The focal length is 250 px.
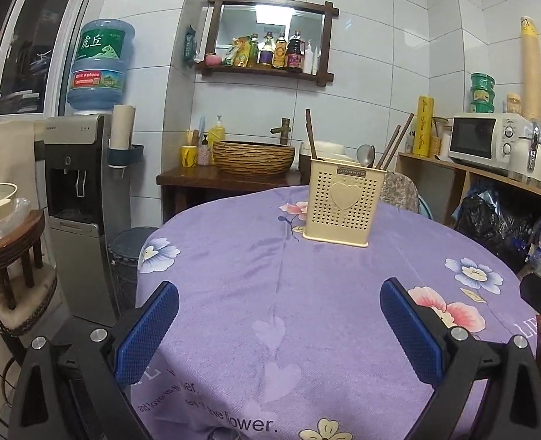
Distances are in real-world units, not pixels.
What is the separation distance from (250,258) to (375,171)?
0.264 metres

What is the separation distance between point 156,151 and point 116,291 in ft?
2.078

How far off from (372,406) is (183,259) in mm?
314

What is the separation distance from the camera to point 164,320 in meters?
0.094

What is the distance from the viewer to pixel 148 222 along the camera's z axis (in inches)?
42.98

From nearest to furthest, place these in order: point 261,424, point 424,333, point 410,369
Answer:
point 424,333, point 261,424, point 410,369

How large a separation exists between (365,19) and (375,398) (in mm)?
1772

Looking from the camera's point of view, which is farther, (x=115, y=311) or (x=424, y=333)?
(x=115, y=311)

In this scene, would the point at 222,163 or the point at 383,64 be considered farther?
the point at 383,64

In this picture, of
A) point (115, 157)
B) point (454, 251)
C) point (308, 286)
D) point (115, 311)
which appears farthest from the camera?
point (115, 311)

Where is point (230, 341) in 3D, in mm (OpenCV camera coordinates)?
(-40, 119, 226)

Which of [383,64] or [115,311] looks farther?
[383,64]

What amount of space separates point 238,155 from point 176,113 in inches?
16.52

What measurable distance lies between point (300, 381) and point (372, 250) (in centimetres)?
33.2

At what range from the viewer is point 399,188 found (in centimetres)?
101.0

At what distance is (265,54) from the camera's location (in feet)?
3.736

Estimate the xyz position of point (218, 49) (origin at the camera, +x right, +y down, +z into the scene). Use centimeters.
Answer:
(-31.4, -98.7, 120.0)

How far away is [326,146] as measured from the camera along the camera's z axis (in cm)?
92.6

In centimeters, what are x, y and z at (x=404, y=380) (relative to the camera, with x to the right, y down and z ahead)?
(12.5, 15.4, 17.8)

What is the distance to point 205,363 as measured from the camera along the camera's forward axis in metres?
0.195

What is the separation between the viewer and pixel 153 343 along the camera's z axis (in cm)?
8.2

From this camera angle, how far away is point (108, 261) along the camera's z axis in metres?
0.857

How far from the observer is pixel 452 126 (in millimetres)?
987
